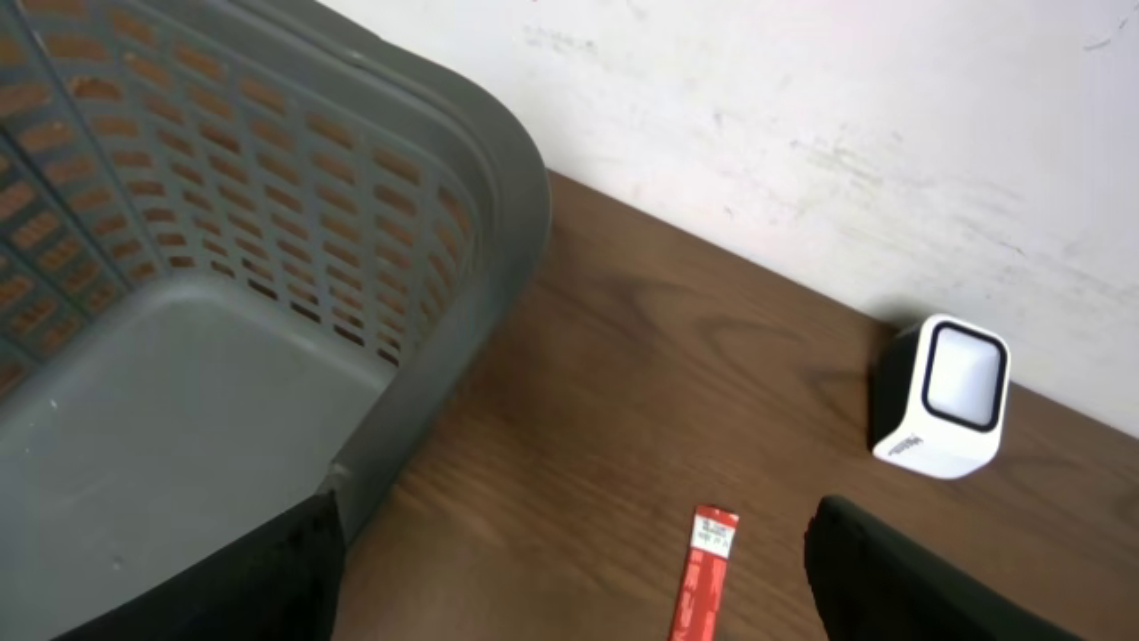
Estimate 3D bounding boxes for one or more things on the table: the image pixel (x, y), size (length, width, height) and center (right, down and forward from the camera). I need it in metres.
1. black and white speaker: [940, 385], [0.114, 0.088, 0.087], [0.322, 0.074, 0.506] m

